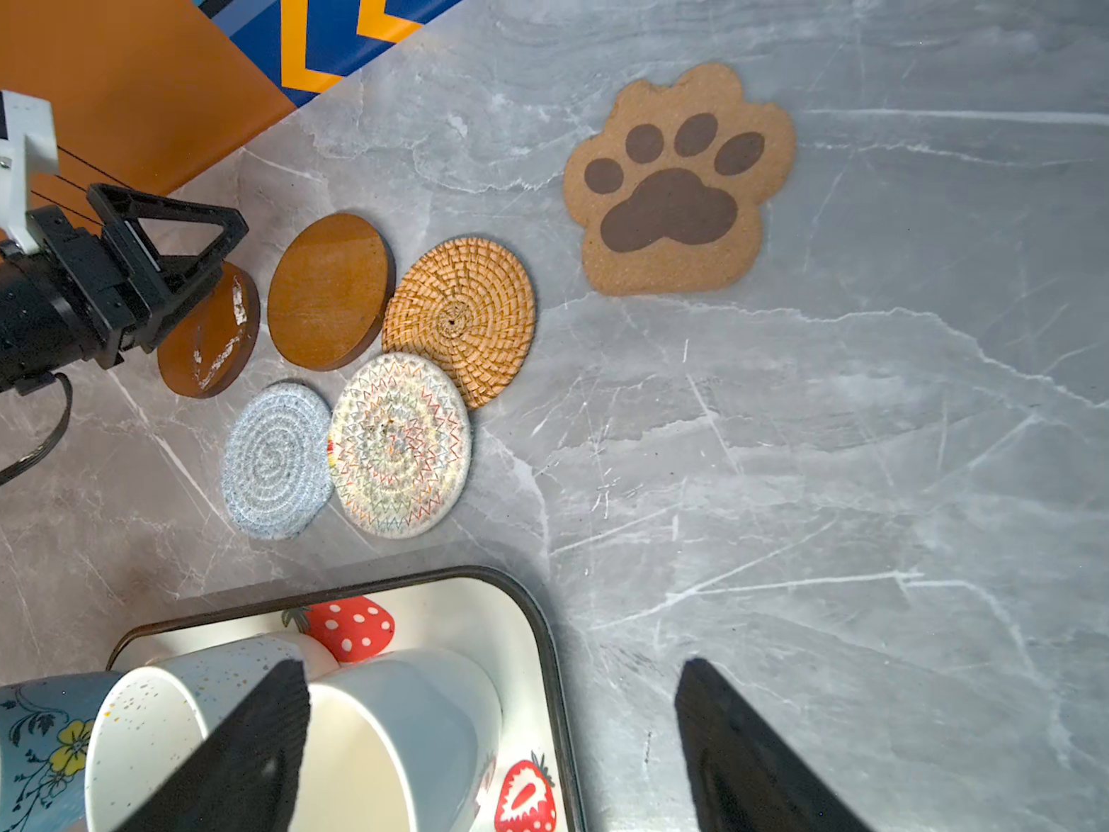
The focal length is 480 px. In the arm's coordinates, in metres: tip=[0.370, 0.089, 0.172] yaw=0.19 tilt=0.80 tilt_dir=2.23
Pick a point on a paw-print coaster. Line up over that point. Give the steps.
Paw-print coaster: at (668, 184)
Where the gripper would land: (628, 590)
Gap right in the image ≈ 0.036 m
Gap up in the image ≈ 0.197 m
Image right, in the arm's axes = (cos(yaw), sin(yaw)) = (cos(0.19), sin(0.19)) = (0.982, 0.189)
Image up, in the arm's axes = (-sin(yaw), cos(yaw)) = (-0.189, 0.982)
Move = gap right × image right + gap up × image up = 0.036 × (0.982, 0.189) + 0.197 × (-0.189, 0.982) = (-0.002, 0.200) m
Goal = tip + move = (0.370, 0.089) + (-0.002, 0.200) = (0.368, 0.289) m
Distance to move = √((-0.002)² + 0.200²) = 0.200 m
Lined up before the move (within 0.02 m)? 0.200 ≥ 0.02, so no
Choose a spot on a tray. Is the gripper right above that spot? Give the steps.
Tray: at (465, 609)
Where the gripper would land: (628, 590)
Gap right in the image ≈ -0.086 m
Gap up in the image ≈ -0.012 m
Image right, in the arm's axes = (cos(yaw), sin(yaw)) = (cos(0.19), sin(0.19)) = (0.982, 0.189)
Image up, in the arm's axes = (-sin(yaw), cos(yaw)) = (-0.189, 0.982)
Move = gap right × image right + gap up × image up = -0.086 × (0.982, 0.189) + (-0.012) × (-0.189, 0.982) = (-0.082, -0.028) m
Goal = tip + move = (0.370, 0.089) + (-0.082, -0.028) = (0.288, 0.061) m
Distance to move = √((-0.082)² + (-0.028)²) = 0.087 m
Lined up (within 0.02 m)? 0.087 ≥ 0.02, so no
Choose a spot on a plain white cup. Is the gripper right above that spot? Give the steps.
Plain white cup: at (404, 731)
Where the gripper would land: (628, 590)
Gap right in the image ≈ -0.061 m
Gap up in the image ≈ -0.036 m
Image right, in the arm's axes = (cos(yaw), sin(yaw)) = (cos(0.19), sin(0.19)) = (0.982, 0.189)
Image up, in the arm's axes = (-sin(yaw), cos(yaw)) = (-0.189, 0.982)
Move = gap right × image right + gap up × image up = -0.061 × (0.982, 0.189) + (-0.036) × (-0.189, 0.982) = (-0.053, -0.047) m
Goal = tip + move = (0.370, 0.089) + (-0.053, -0.047) = (0.317, 0.042) m
Distance to move = √((-0.053)² + (-0.047)²) = 0.071 m
Lined up (within 0.02 m)? 0.071 ≥ 0.02, so no
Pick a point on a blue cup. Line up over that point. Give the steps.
Blue cup: at (2, 777)
Where the gripper would land: (628, 590)
Gap right in the image ≈ -0.292 m
Gap up in the image ≈ -0.084 m
Image right, in the arm's axes = (cos(yaw), sin(yaw)) = (cos(0.19), sin(0.19)) = (0.982, 0.189)
Image up, in the arm's axes = (-sin(yaw), cos(yaw)) = (-0.189, 0.982)
Move = gap right × image right + gap up × image up = -0.292 × (0.982, 0.189) + (-0.084) × (-0.189, 0.982) = (-0.271, -0.138) m
Goal = tip + move = (0.370, 0.089) + (-0.271, -0.138) = (0.099, -0.049) m
Distance to move = √((-0.271)² + (-0.138)²) = 0.304 m
Lined up before the move (within 0.02 m)? 0.304 ≥ 0.02, so no
